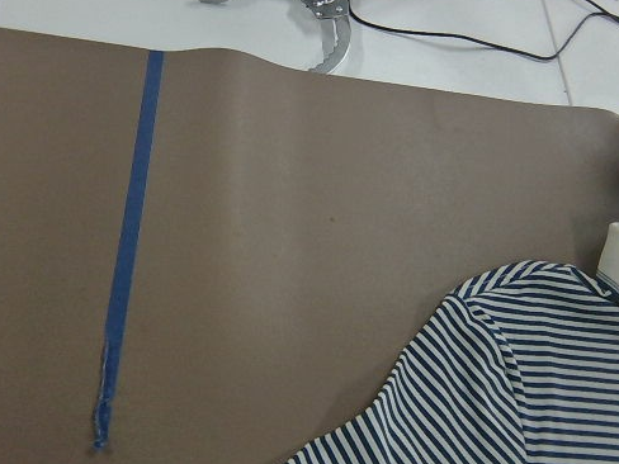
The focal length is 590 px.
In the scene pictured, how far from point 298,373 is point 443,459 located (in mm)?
89

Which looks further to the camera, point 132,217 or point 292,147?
point 292,147

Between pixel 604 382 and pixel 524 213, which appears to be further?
pixel 524 213

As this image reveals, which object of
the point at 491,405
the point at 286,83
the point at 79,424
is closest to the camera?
the point at 79,424

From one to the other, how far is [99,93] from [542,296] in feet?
1.011

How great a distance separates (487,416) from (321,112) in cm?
21.6

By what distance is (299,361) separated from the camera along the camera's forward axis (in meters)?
0.328

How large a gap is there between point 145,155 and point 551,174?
0.926 feet

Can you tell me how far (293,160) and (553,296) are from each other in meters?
0.185

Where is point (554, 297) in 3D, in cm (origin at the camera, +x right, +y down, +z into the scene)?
(15.4, 4.1, 37.7)

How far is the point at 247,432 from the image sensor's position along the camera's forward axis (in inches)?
12.08

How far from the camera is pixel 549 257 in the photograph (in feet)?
1.304

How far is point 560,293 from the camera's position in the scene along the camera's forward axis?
1.234 feet

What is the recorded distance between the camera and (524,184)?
0.417m

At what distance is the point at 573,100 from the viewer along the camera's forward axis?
0.621 meters

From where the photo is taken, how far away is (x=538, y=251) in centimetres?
39.7

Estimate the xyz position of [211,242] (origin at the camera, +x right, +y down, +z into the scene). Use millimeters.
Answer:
(-58, 6, 345)

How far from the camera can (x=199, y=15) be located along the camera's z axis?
0.550 m

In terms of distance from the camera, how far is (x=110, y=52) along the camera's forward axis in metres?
0.384

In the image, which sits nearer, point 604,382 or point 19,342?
point 19,342

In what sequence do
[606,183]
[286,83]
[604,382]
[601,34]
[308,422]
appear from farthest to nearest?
[601,34] → [606,183] → [286,83] → [604,382] → [308,422]

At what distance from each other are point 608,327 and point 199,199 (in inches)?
10.52

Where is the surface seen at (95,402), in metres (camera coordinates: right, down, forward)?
(-0.107, 0.085, 0.295)
